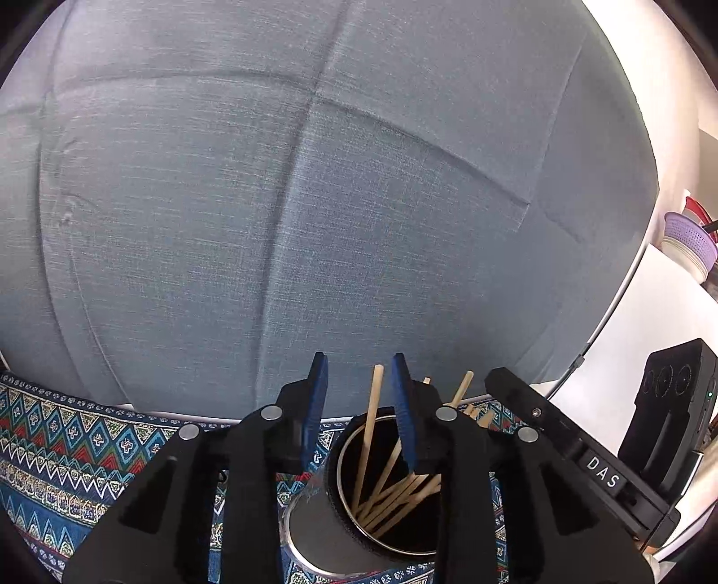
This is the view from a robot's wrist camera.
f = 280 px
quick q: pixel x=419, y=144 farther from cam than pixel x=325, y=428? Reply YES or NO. NO
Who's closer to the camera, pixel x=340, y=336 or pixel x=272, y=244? The closer one is pixel x=272, y=244.
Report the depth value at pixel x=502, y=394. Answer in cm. It's roughly 13.8cm from the lens.
